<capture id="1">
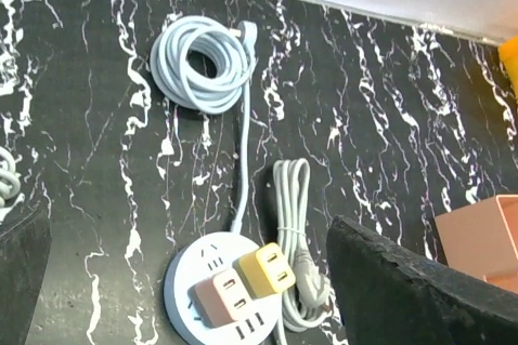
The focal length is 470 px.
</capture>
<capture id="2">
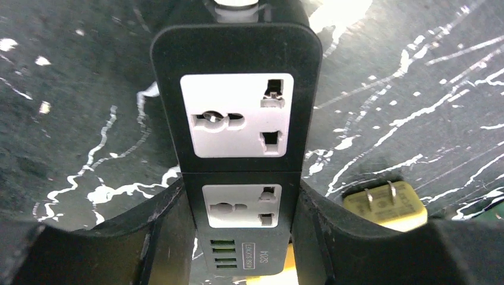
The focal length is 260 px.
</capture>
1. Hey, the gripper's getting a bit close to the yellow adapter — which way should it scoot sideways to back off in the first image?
left
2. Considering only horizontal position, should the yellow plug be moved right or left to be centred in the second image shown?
left
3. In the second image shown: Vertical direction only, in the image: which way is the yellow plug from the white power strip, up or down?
down
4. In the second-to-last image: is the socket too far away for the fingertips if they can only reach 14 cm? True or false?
true
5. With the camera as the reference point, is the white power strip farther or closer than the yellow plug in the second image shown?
closer
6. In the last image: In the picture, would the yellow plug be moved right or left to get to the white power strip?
left
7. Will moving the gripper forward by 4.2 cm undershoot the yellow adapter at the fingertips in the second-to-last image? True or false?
true
